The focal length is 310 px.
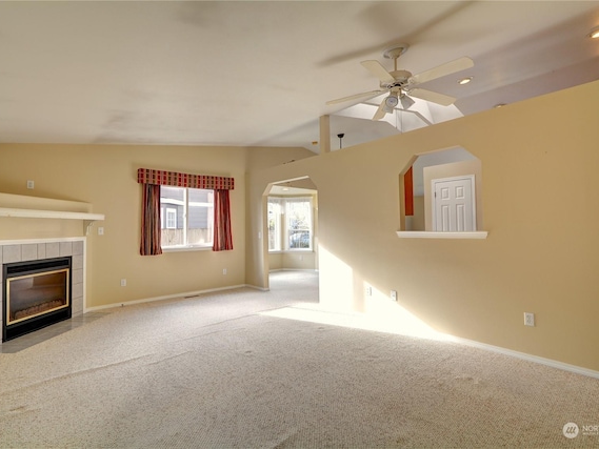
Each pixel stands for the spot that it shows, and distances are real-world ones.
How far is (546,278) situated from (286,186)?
18.0 feet

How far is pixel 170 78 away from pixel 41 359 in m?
2.96

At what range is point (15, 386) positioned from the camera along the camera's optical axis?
250 cm

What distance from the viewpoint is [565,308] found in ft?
8.39

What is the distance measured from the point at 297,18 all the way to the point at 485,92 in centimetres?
329

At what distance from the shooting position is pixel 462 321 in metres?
3.20

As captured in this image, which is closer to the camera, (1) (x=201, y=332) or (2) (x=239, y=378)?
(2) (x=239, y=378)

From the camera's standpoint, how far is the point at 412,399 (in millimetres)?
2200

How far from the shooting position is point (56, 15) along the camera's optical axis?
6.41 feet

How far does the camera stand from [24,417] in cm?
207

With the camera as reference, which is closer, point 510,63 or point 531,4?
point 531,4

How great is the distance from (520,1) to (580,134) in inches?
44.5

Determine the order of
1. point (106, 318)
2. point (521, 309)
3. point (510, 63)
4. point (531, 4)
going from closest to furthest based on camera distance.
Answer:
1. point (531, 4)
2. point (521, 309)
3. point (510, 63)
4. point (106, 318)

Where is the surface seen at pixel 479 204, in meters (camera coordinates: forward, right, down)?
(4.51, 2.64, -0.29)

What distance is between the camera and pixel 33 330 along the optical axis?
12.7ft

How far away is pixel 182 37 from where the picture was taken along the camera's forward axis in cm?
233

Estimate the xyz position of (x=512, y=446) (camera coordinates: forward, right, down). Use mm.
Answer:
(1713, 1187, 1240)

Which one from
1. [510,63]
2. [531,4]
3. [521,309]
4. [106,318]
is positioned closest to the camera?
[531,4]

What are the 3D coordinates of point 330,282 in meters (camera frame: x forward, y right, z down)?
(4.66, 0.46, 0.87)

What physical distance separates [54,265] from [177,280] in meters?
1.91

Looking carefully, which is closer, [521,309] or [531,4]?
[531,4]

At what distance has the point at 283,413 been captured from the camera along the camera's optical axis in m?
2.06

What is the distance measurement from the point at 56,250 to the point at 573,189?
19.1ft
